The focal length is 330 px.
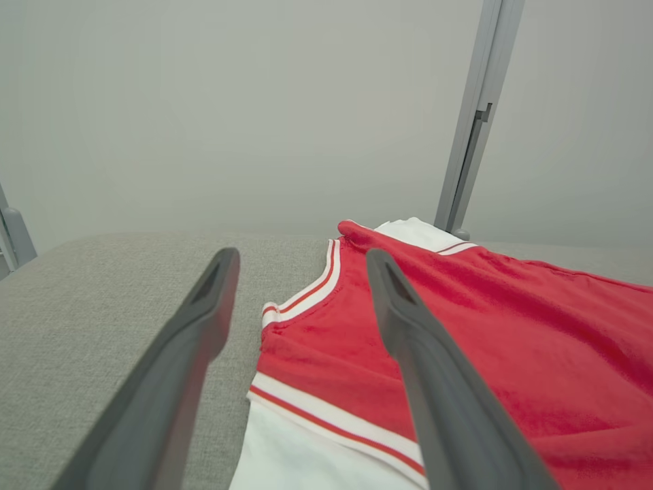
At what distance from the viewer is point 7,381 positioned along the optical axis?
20.9 centimetres

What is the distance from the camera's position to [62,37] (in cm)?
54.7

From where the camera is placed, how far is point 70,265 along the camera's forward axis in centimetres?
34.3

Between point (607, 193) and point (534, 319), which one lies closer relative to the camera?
point (534, 319)

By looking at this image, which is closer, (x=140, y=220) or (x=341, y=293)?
(x=341, y=293)

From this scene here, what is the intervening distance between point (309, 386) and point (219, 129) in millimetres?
560

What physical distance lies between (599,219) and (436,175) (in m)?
0.38

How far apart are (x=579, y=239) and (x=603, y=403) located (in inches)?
26.40

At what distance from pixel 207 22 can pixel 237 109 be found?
14.7 cm

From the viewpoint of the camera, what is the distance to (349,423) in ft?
0.64

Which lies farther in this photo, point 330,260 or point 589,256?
point 589,256

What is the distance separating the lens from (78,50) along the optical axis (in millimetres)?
560

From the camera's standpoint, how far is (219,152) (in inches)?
25.63

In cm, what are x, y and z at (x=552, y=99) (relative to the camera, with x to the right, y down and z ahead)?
(41.1, -26.5, 60.3)

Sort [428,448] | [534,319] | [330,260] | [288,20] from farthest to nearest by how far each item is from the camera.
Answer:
[288,20] → [330,260] → [534,319] → [428,448]

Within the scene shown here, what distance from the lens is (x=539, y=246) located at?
0.44 metres

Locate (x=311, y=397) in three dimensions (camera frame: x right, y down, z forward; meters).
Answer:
(-0.010, 0.093, 0.203)

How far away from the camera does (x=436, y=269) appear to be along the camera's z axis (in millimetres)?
330

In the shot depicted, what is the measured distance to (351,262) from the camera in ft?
1.15

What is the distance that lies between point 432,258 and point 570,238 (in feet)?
1.94

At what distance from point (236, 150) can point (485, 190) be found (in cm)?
51.2

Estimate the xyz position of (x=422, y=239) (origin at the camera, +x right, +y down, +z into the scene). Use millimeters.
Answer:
(113, -6, 402)

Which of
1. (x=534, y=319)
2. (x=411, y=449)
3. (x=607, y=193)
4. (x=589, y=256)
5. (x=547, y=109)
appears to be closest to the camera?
(x=411, y=449)
